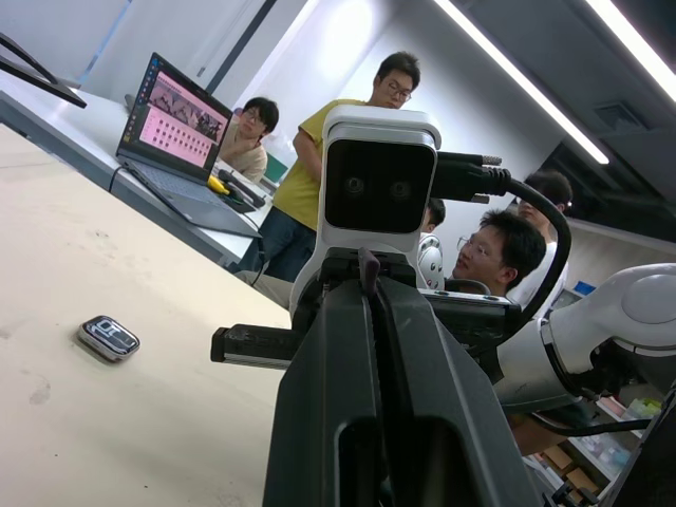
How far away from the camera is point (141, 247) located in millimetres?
517

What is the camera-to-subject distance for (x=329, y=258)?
169 millimetres

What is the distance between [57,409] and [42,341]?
60mm

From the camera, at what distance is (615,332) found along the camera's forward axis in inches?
10.24

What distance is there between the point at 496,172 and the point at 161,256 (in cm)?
47.0

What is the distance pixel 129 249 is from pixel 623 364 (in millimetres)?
489

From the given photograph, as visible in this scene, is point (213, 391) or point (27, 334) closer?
point (27, 334)

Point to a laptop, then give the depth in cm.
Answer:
[174, 121], 94.4 cm

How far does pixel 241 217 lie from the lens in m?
1.068

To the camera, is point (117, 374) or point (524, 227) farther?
point (524, 227)

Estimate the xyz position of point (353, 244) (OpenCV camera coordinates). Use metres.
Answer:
(0.006, -0.004, 0.179)

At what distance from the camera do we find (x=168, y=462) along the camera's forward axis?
26.6 centimetres

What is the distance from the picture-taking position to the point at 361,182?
6.36 inches

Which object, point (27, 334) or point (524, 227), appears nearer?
point (27, 334)

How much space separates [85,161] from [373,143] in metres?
0.845

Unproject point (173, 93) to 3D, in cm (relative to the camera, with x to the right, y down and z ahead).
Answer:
(-36.6, -35.6, 92.4)

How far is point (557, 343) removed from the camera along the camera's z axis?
0.289 m

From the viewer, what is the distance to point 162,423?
0.957 ft
